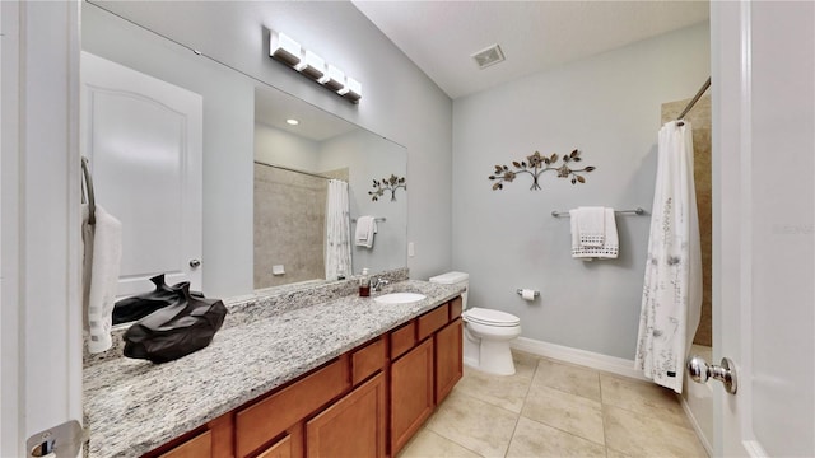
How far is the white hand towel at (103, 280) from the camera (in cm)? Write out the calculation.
Edge pixels: (100, 205), (100, 353)
Physical size: about 29.8 cm
Apparent size = 353 - 205 = 148 px
Focal length: about 270 px
Depth = focal length * physical size / apparent size = 270 * 29.8 / 148 = 54.4 cm
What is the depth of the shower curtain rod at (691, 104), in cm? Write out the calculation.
Edge pixels: (711, 77), (677, 124)
Physical size: about 37.7 cm
Apparent size = sqrt((711 - 677)^2 + (124 - 77)^2) = 58 px
Depth = focal length * physical size / apparent size = 270 * 37.7 / 58 = 175.5 cm
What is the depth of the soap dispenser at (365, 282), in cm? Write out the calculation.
Edge pixels: (364, 267), (364, 297)
Physical size: about 19.2 cm
Apparent size = 297 - 267 = 30 px
Depth = focal length * physical size / apparent size = 270 * 19.2 / 30 = 172.8 cm
